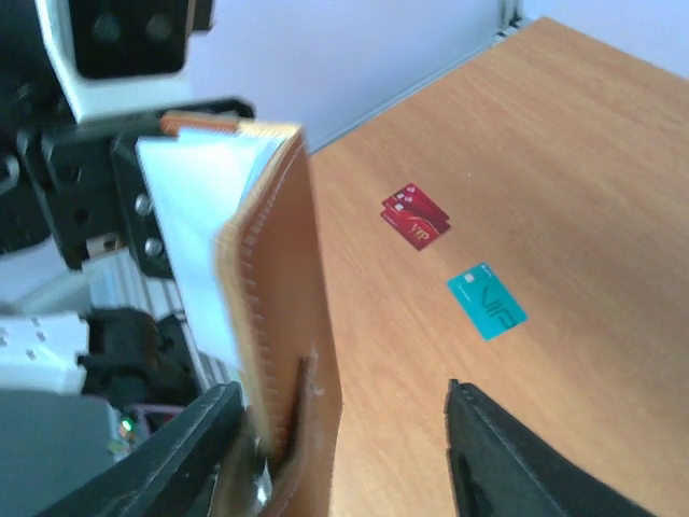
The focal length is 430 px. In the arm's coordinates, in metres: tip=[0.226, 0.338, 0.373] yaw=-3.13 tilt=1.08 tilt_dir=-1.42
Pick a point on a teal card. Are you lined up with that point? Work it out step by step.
Teal card: at (479, 291)
Going straight down, the gripper lands at: (448, 514)
Error right in the picture ≈ 0.065 m
Error up in the picture ≈ 0.217 m
Picture right, in the arm's axes = (cos(yaw), sin(yaw)) = (cos(-3.13), sin(-3.13)) = (-1.000, -0.012)
Picture up, in the arm's axes = (-sin(yaw), cos(yaw)) = (0.012, -1.000)
Move = error right × picture right + error up × picture up = 0.065 × (-1.000, -0.012) + 0.217 × (0.012, -1.000) = (-0.062, -0.218) m
Goal = tip + move = (0.226, 0.338) + (-0.062, -0.218) = (0.164, 0.120) m
Length of the move = √((-0.062)² + (-0.218)²) = 0.227 m
Lined up (within 0.02 m)? 0.227 ≥ 0.02, so no
